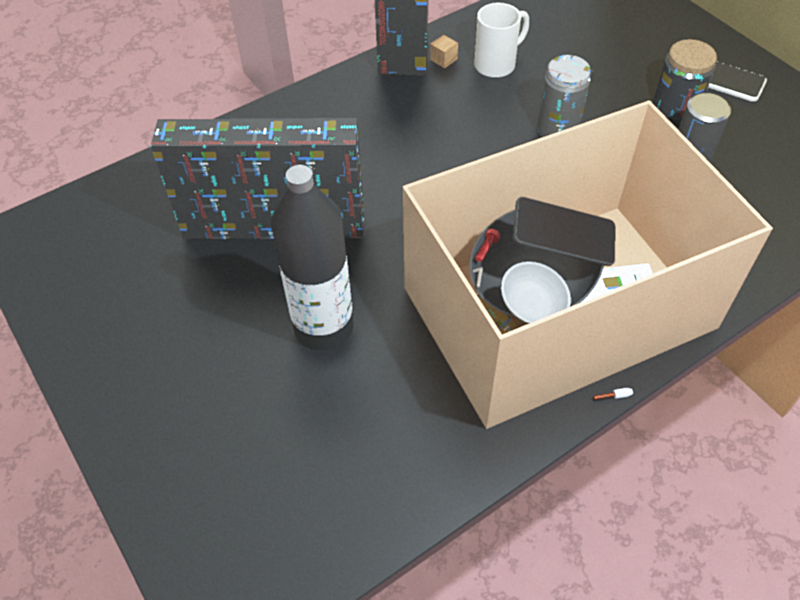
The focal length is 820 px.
est. distance the bowl at pixel (x=534, y=292) to the box at pixel (x=250, y=169)	44.1 centimeters
the bowl at pixel (x=534, y=292) depth value	105.6 centimeters
the surface at (x=702, y=65) → the plug at pixel (x=614, y=394) length	60.2 centimeters
the box at pixel (x=250, y=169) camera distance	116.9 centimeters
nearest pick (the surface at (x=702, y=65), the plug at pixel (x=614, y=394))	the plug at pixel (x=614, y=394)
viewer distance to the phone at pixel (x=564, y=231)	104.9 centimeters
the surface at (x=588, y=2) z-depth	164.4 centimeters
closer to camera (the surface at (x=544, y=489) vs the surface at (x=419, y=500))	the surface at (x=419, y=500)
